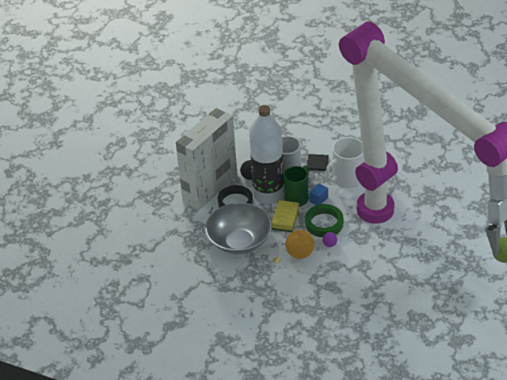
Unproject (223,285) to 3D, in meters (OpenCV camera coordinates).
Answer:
(-0.080, 0.250, 3.281)

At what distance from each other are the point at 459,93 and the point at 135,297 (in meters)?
1.212

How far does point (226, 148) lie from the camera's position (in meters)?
3.466

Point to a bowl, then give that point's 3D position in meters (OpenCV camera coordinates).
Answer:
(238,227), at (-0.040, 0.103, 3.422)

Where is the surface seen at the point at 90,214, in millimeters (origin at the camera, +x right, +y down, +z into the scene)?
(-453, 69, 3490)

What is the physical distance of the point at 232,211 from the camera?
11.236 feet

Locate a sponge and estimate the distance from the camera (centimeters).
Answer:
[285, 216], 341.4 centimeters

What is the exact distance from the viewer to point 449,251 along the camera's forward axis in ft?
10.928

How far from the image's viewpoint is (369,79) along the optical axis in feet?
10.275

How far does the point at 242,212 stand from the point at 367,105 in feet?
1.598

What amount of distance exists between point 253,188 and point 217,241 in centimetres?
21.0

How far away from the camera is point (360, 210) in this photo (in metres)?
3.410

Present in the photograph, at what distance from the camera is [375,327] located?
10.359 feet

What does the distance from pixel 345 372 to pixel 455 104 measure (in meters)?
0.700

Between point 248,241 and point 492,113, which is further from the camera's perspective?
point 492,113

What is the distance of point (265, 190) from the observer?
3.454 metres

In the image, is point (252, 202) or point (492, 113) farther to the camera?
point (492, 113)

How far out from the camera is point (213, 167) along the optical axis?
344.9cm

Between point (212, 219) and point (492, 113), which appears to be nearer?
point (212, 219)
